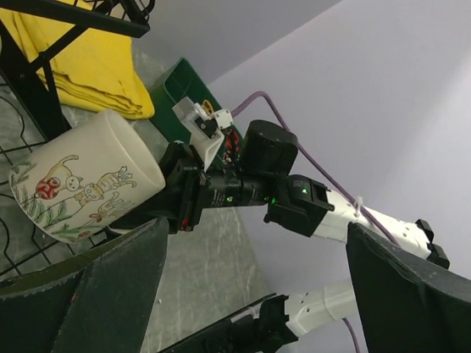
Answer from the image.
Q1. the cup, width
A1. ~12.9 cm.

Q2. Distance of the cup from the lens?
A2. ~30.9 cm.

